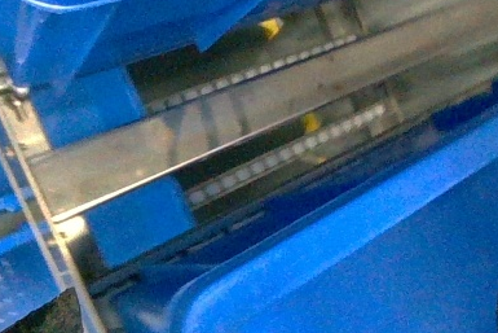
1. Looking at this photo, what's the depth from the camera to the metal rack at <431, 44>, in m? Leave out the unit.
0.455
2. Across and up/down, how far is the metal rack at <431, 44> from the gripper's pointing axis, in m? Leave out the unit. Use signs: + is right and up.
[0.157, -0.043]
